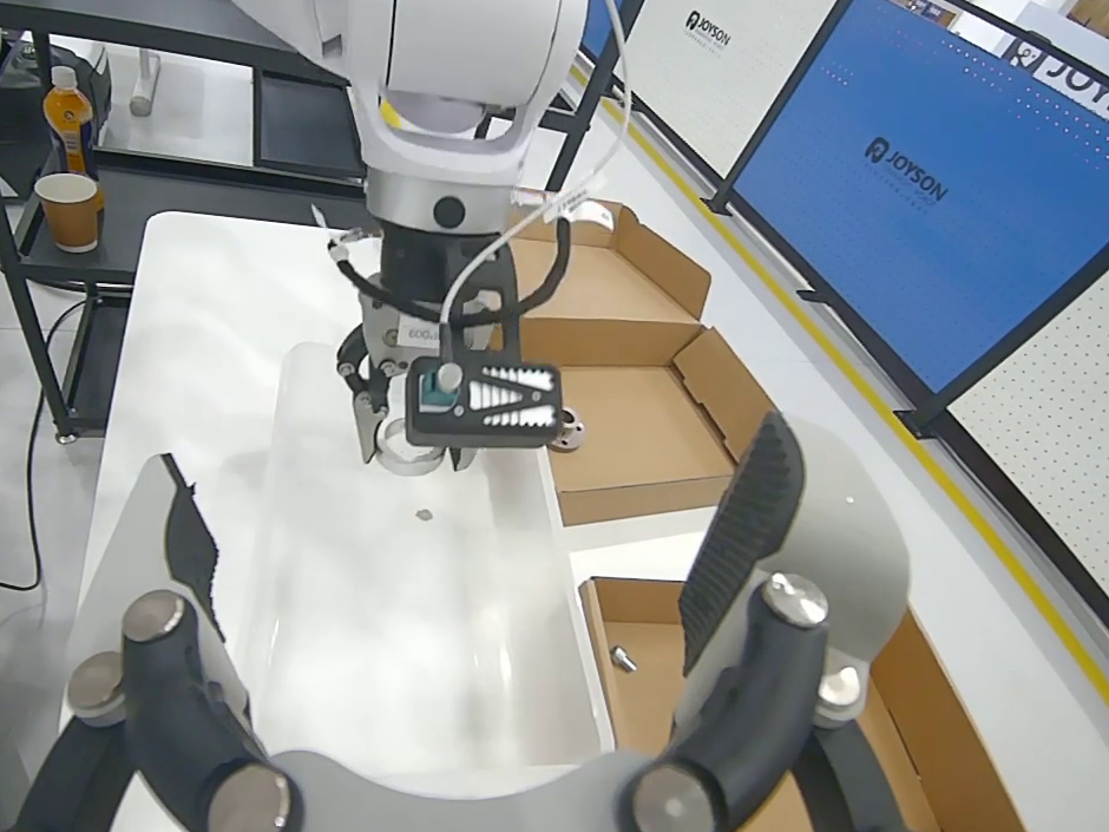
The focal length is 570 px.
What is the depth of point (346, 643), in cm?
37.8
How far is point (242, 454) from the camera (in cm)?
44.5
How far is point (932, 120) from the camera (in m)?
1.814
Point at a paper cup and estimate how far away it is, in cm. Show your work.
Pixel: (66, 195)
Edges: (65, 172), (68, 251)
Apparent span = sqrt((68 - 65)^2 + (251 - 172)^2) = 79 px
Real span: about 10.9 cm
Depth = focal length * real span / apparent span = 570 * 10.9 / 79 = 78.6 cm
